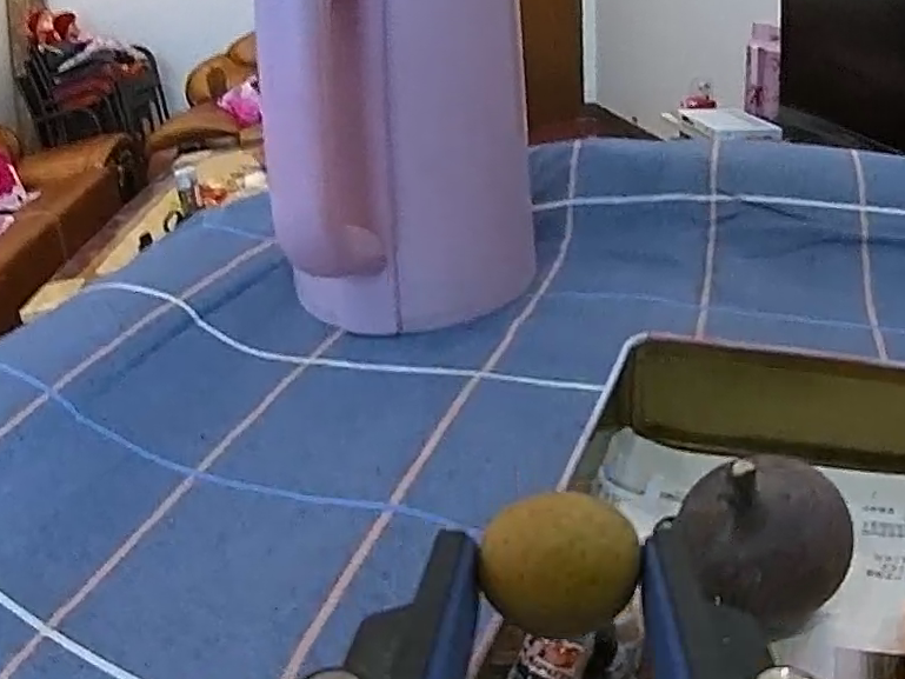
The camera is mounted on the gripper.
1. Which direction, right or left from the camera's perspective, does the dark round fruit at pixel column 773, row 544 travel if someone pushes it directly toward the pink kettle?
left
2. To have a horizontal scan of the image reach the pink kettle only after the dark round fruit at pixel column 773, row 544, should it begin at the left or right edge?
right
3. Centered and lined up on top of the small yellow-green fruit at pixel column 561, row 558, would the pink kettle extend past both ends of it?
yes
